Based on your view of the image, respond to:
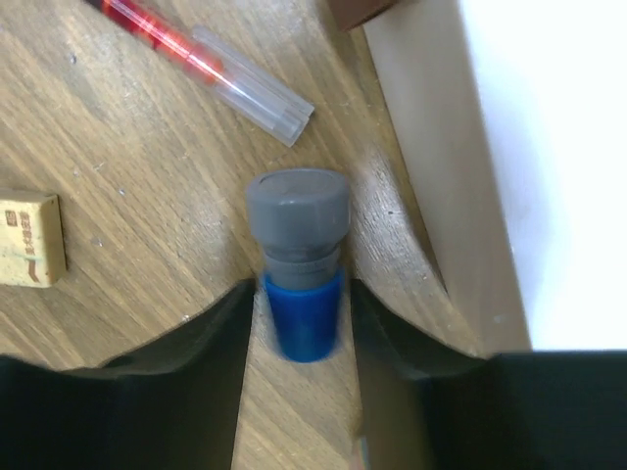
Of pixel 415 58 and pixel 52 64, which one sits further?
pixel 52 64

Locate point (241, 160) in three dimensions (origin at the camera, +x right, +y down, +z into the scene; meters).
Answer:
(-0.026, -0.027, 0.134)

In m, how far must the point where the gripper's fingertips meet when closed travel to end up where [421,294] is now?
0.05

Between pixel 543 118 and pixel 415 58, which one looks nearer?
pixel 543 118

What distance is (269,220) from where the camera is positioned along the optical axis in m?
0.11

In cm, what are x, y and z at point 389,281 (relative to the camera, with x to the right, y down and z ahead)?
(3.0, 1.8, 15.5)

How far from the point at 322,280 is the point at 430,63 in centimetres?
7.2

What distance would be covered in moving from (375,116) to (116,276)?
11.6 centimetres

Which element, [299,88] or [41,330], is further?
[41,330]

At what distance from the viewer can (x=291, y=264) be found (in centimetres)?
12.0

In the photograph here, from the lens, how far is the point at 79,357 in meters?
0.17

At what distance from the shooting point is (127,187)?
0.448 feet

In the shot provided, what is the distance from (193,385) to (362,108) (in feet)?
0.32

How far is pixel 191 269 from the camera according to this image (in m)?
0.15

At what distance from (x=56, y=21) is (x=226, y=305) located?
101 mm

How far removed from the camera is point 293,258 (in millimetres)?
118

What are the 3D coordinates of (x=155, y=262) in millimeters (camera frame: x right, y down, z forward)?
(-62, 10, 148)

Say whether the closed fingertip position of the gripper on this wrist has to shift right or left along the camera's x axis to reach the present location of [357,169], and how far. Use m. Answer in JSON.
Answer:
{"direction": "right", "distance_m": 0.021}

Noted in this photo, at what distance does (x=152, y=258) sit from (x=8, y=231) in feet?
0.15

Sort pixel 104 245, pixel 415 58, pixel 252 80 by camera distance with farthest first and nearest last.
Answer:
1. pixel 104 245
2. pixel 252 80
3. pixel 415 58

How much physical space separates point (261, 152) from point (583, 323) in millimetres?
103

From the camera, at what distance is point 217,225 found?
0.470 feet

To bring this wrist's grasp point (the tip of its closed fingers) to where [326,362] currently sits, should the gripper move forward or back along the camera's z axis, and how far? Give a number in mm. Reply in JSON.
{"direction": "forward", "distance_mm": 21}

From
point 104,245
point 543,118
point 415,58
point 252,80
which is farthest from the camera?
point 104,245

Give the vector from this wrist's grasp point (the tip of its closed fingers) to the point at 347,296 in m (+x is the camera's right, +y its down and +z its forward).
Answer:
(0.019, 0.005, 0.009)

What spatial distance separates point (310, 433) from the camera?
0.19 meters

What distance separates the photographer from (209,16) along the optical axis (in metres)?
0.12
